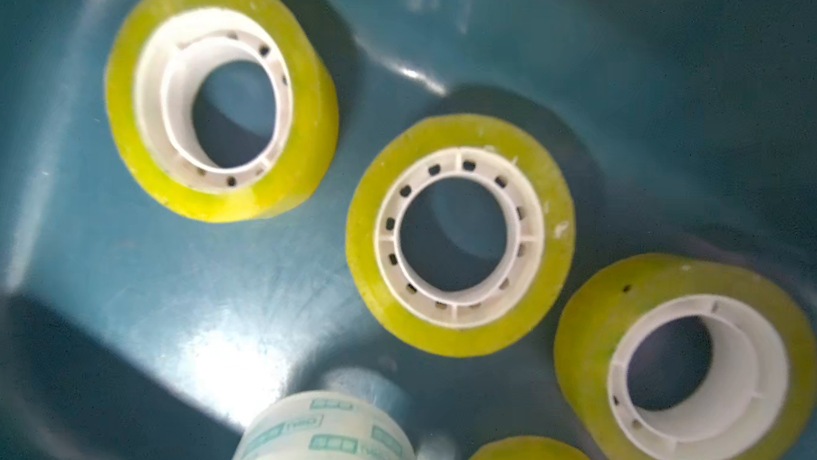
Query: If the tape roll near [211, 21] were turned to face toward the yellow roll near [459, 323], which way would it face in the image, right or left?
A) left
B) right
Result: B
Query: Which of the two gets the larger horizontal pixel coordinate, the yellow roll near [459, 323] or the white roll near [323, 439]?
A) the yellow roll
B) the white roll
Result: A
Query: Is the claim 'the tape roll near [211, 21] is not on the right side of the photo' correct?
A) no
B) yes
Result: B
